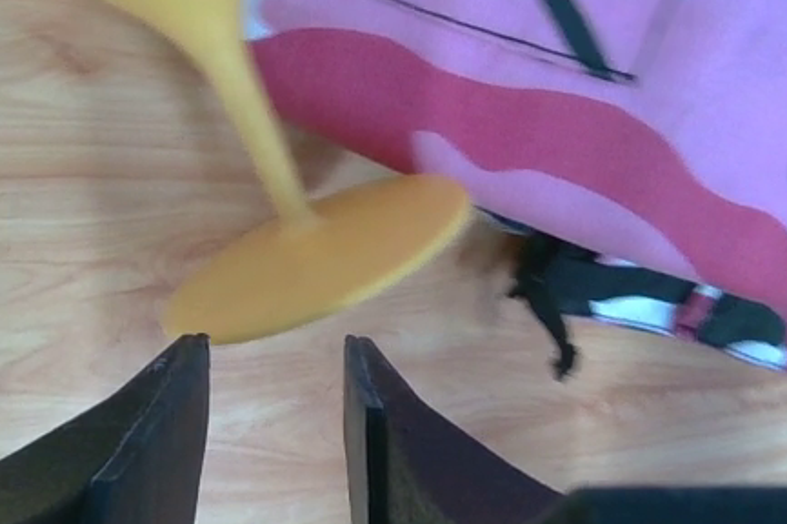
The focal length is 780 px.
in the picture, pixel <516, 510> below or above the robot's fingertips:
below
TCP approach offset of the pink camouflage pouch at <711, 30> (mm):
75
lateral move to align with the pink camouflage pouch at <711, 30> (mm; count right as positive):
100
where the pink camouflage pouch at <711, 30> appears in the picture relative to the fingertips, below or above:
above
